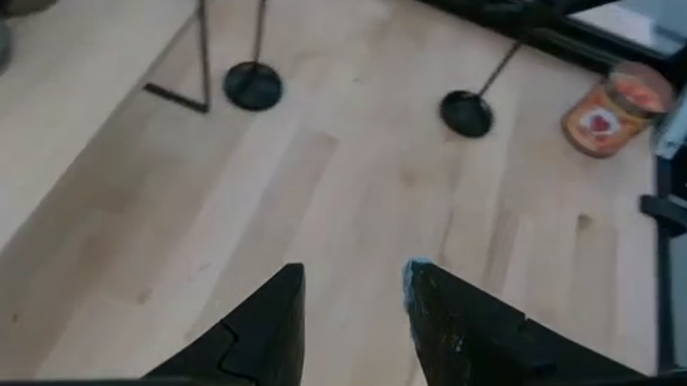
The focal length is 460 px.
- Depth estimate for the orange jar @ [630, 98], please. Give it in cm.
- About 50.5 cm.
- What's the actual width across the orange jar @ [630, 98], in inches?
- About 2.8 in.
